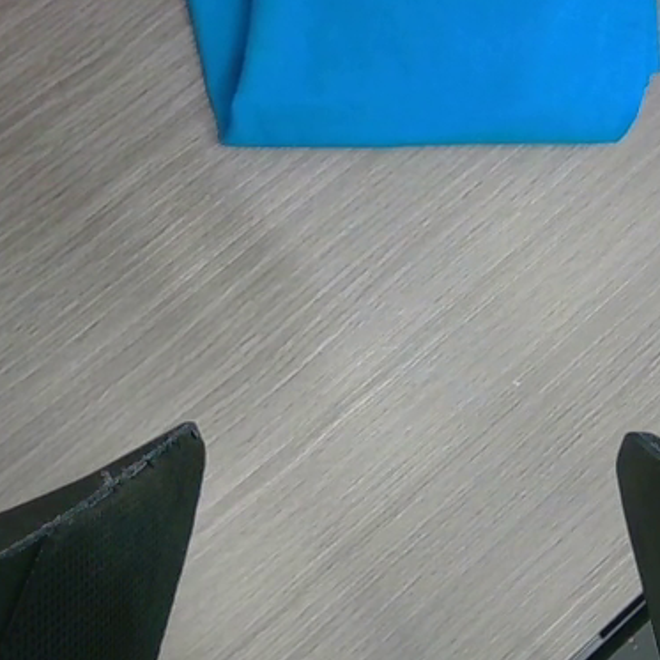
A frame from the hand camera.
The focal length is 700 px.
the cloth @ (345, 34) forward separation from fingertips along the gripper's pointing direction: 22.7 cm.
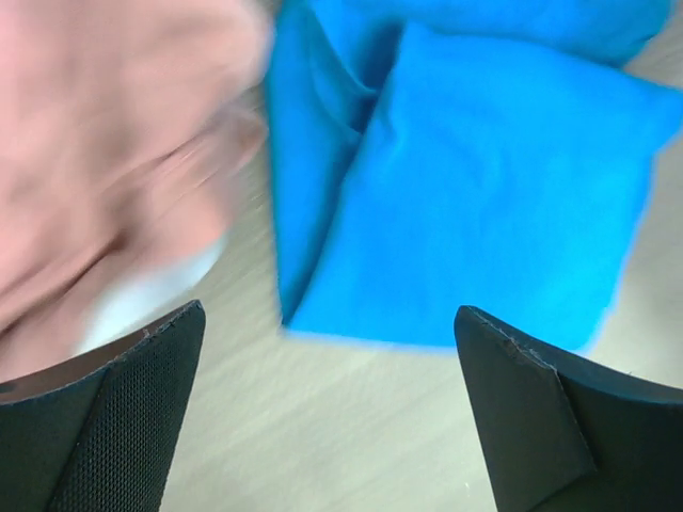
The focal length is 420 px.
the cloth @ (465, 146) forward separation from fingertips along the gripper's pointing direction: 11.7 cm.
